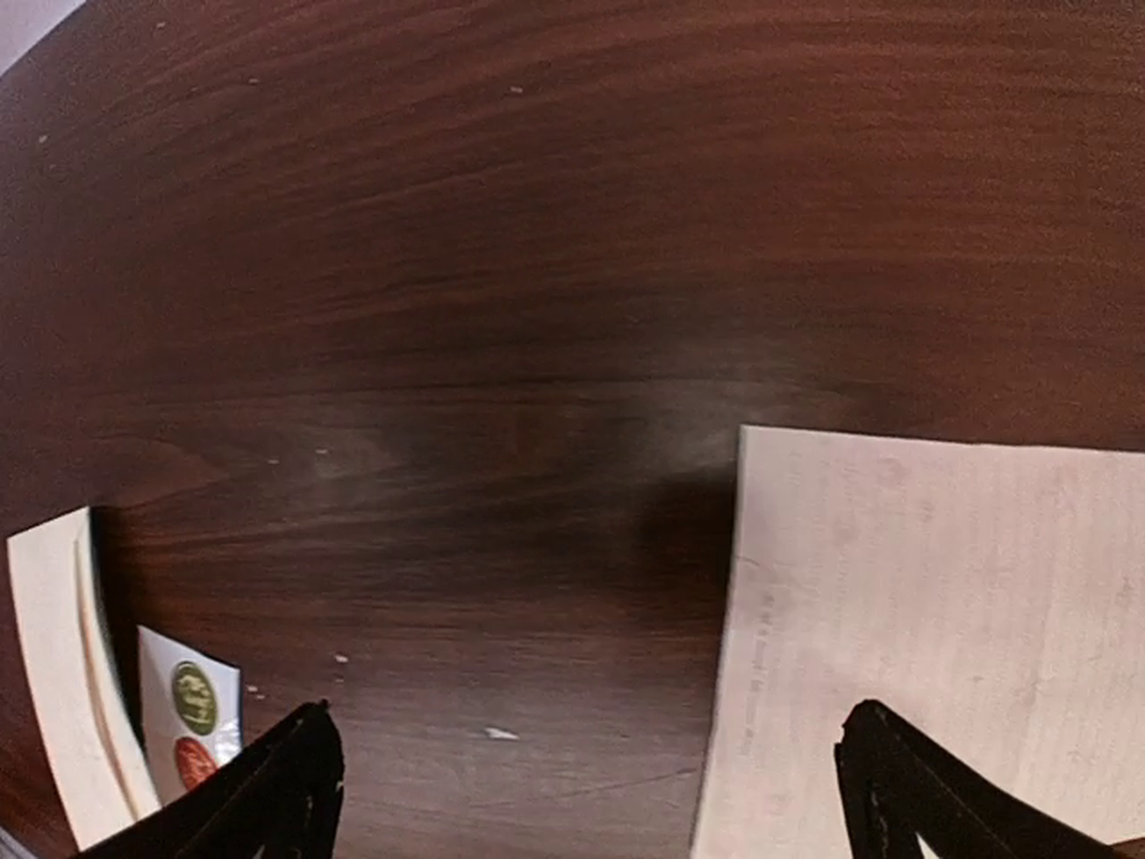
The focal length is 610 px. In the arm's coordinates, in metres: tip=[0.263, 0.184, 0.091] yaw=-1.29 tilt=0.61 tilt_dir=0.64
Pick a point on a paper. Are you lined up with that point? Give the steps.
Paper: pixel (956, 582)
Going straight down, the gripper lands at: (655, 654)
Error right in the picture ≈ 0.090 m
Error up in the picture ≈ 0.016 m
Picture right, in the arm's axes = (cos(yaw), sin(yaw)) = (cos(-1.29), sin(-1.29)) = (0.277, -0.961)
Picture up, in the arm's axes = (-sin(yaw), cos(yaw)) = (0.961, 0.277)
Move = error right × picture right + error up × picture up = 0.090 × (0.277, -0.961) + 0.016 × (0.961, 0.277) = (0.040, -0.082) m
Goal = tip + move = (0.263, 0.184) + (0.040, -0.082) = (0.303, 0.102) m
Distance to move = √(0.040² + (-0.082)²) = 0.091 m
Lined up (within 0.02 m)? 0.091 ≥ 0.02, so no
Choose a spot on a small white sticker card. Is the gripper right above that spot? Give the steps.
Small white sticker card: pixel (188, 689)
Going straight down, the gripper lands at: (655, 654)
Error right in the picture ≈ -0.192 m
Error up in the picture ≈ -0.036 m
Picture right, in the arm's axes = (cos(yaw), sin(yaw)) = (cos(-1.29), sin(-1.29)) = (0.277, -0.961)
Picture up, in the arm's axes = (-sin(yaw), cos(yaw)) = (0.961, 0.277)
Move = error right × picture right + error up × picture up = -0.192 × (0.277, -0.961) + (-0.036) × (0.961, 0.277) = (-0.088, 0.175) m
Goal = tip + move = (0.263, 0.184) + (-0.088, 0.175) = (0.175, 0.359) m
Distance to move = √((-0.088)² + 0.175²) = 0.196 m
Lined up (within 0.02 m)? 0.196 ≥ 0.02, so no
